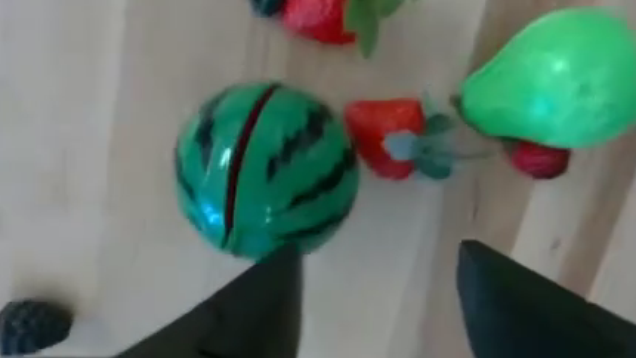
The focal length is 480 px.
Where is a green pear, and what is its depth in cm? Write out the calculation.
Position in the image: (558, 79)
Edge pixels: (547, 14), (558, 146)
Span in pixels = sqrt((558 - 547)^2 + (146 - 14)^2) = 132 px
True span ≈ 4.6 cm
Depth = focal length * true span / span in pixels = 480 * 4.6 / 132 = 16.7 cm
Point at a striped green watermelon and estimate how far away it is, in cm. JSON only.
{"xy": [265, 170], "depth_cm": 12.9}
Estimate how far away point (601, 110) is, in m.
0.157
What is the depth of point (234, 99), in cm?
13.6
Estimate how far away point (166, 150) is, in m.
0.193
